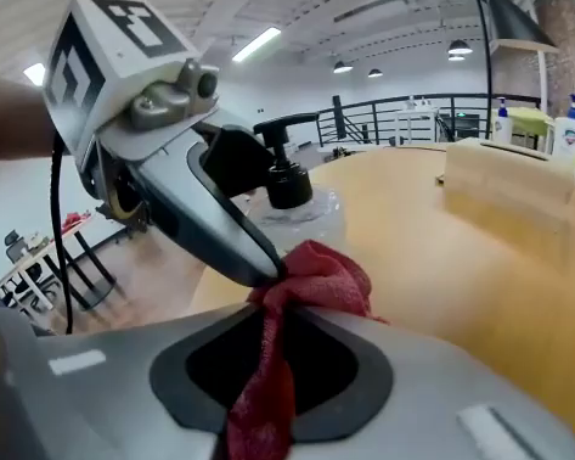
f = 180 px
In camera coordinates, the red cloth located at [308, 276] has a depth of 11.2 cm.
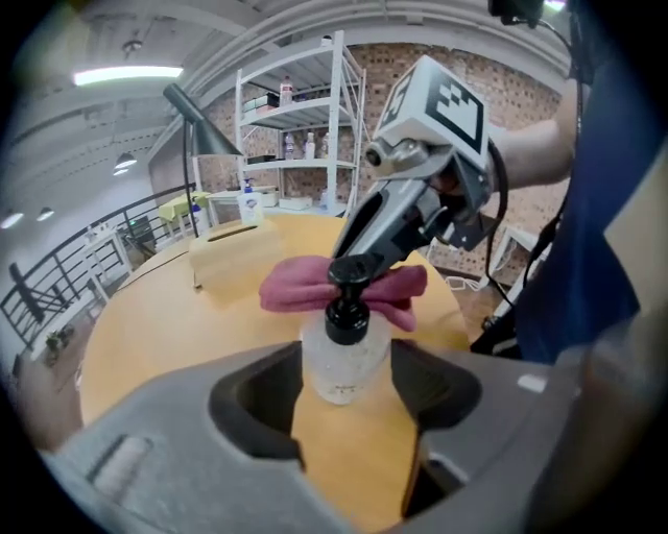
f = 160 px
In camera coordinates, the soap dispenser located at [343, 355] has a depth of 9.7 cm.
